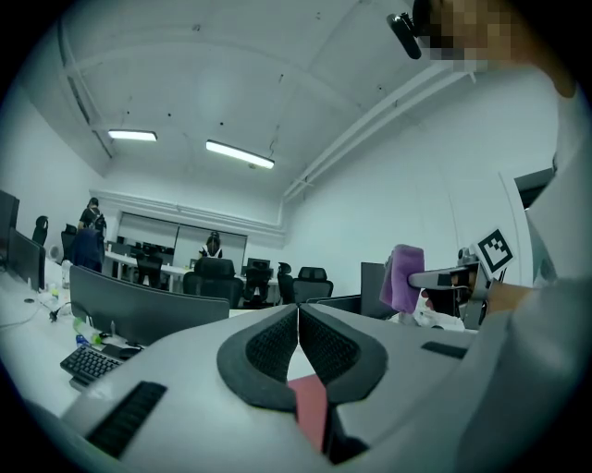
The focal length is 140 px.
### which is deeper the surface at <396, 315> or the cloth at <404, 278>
surface at <396, 315>

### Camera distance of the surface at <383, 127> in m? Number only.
1.53

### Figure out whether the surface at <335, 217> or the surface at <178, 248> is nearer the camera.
surface at <335, 217>

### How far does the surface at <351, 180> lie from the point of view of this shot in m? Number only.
2.01

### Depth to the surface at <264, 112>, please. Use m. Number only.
1.82

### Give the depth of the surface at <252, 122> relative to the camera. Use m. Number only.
1.99

